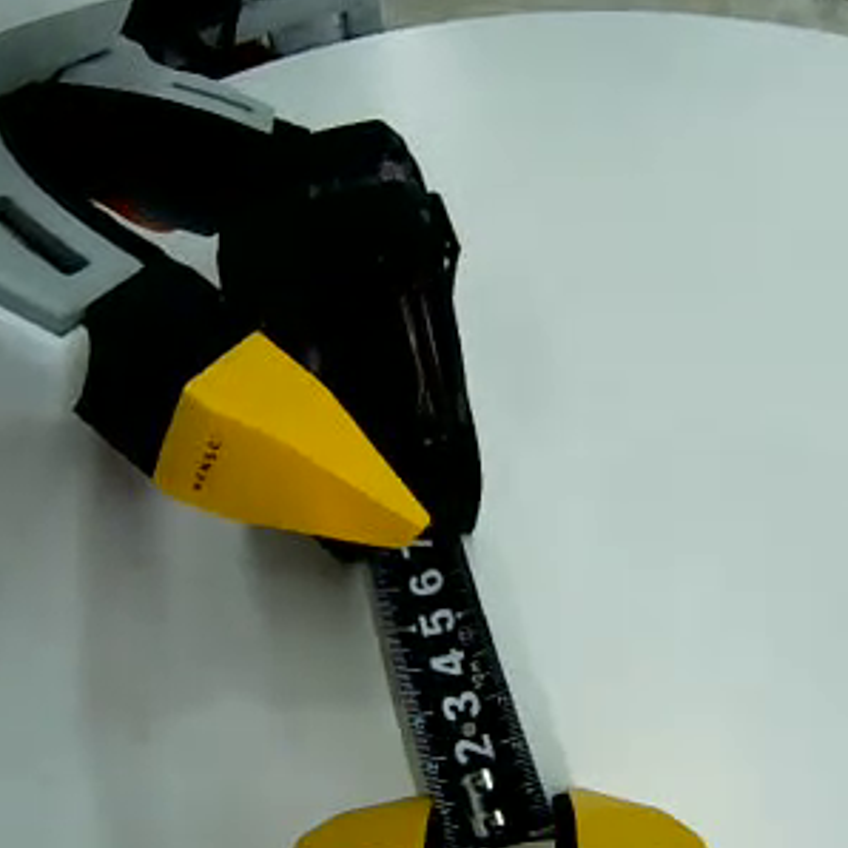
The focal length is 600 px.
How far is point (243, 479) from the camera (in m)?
0.098
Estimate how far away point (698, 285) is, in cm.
19.8
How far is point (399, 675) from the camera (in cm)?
12.2
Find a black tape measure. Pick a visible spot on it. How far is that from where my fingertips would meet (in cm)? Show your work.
Where the fingertips would meet: pixel (520, 768), depth ≈ 12.5 cm
Black tape measure: pixel (456, 709), depth ≈ 11.7 cm
Ahead = object depth - fingertip depth = 11.7 - 12.5 = -0.8 cm
Right of the fingertips ≈ -1.3 cm
Down from the fingertips ≈ -1.8 cm
Total distance = sqrt(ahead^2 + right^2 + down^2) = sqrt((-0.8)^2 + (-1.3)^2 + (-1.8)^2) = 2.4 cm
